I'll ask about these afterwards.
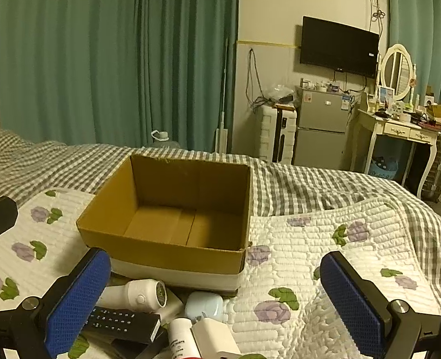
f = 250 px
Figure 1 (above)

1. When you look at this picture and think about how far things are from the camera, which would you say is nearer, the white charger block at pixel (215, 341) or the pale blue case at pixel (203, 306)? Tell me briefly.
Should be the white charger block.
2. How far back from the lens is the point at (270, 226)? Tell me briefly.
Its depth is about 17.8 inches.
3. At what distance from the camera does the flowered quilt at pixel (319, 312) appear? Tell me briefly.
Maybe 10.8 inches.
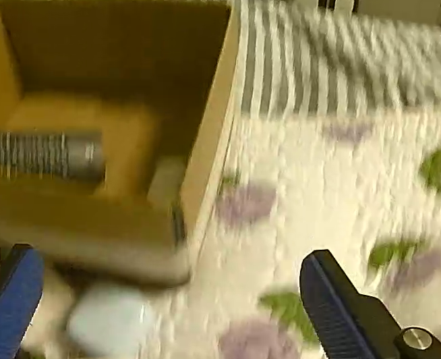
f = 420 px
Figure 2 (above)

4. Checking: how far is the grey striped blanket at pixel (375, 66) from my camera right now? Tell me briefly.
Estimated at 14.9 inches.
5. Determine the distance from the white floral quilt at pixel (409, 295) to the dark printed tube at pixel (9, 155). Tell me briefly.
It comes to 11.0 inches.
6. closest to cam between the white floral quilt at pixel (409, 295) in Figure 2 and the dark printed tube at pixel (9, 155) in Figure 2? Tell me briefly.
The white floral quilt is nearer.
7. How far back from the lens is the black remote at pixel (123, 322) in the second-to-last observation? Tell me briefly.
Estimated at 9.5 inches.
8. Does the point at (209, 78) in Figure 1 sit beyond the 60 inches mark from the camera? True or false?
true
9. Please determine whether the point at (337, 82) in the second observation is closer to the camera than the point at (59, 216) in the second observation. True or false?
false
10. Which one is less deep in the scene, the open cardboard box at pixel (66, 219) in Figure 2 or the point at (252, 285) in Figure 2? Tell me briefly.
Should be the open cardboard box at pixel (66, 219) in Figure 2.
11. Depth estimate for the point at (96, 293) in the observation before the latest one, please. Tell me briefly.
I'd say 3.4 inches.
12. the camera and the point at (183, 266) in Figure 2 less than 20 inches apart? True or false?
true
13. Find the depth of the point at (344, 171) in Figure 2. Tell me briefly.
12.7 inches.
